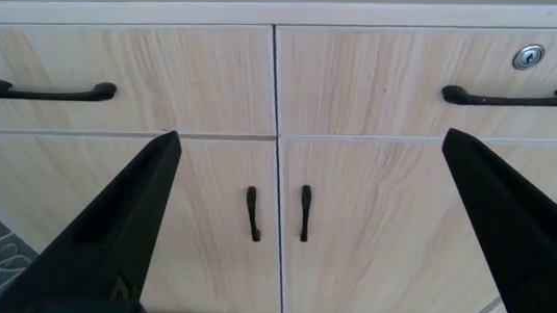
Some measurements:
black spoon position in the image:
Not found
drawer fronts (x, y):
(x=146, y=71)
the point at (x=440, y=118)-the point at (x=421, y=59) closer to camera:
point at (x=421, y=59)
